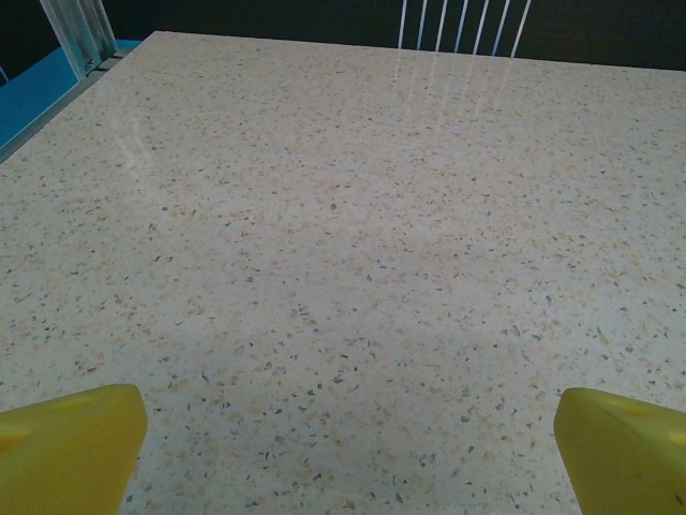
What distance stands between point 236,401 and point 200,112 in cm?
23.9

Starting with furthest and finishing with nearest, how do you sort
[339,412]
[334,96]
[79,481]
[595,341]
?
[334,96] > [595,341] > [339,412] > [79,481]

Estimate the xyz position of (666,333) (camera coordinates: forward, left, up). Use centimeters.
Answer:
(19.5, -15.3, -3.6)

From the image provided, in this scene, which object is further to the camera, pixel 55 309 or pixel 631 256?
pixel 631 256

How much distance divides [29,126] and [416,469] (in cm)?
40.6

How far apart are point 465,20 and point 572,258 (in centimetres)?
27.8

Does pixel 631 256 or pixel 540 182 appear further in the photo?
pixel 540 182

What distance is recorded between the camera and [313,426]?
16.3 cm

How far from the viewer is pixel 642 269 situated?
8.74 inches

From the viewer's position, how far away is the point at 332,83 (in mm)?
359

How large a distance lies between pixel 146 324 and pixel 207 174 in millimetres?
114

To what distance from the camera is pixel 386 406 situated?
169 mm

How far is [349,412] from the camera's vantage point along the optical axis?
0.547 ft

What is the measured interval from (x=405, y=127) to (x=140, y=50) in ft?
0.898

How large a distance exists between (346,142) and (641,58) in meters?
0.324

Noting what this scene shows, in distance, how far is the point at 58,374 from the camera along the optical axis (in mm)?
174

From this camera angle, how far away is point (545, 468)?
15.4 centimetres

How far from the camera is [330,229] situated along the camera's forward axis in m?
0.237

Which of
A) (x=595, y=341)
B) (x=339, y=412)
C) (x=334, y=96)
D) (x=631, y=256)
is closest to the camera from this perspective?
(x=339, y=412)

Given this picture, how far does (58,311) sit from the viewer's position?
7.69 inches

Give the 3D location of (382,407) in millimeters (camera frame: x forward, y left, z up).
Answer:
(168, -16, -61)

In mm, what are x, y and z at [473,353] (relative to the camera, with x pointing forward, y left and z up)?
(186, -58, -43)

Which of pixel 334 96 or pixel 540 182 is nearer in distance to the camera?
pixel 540 182
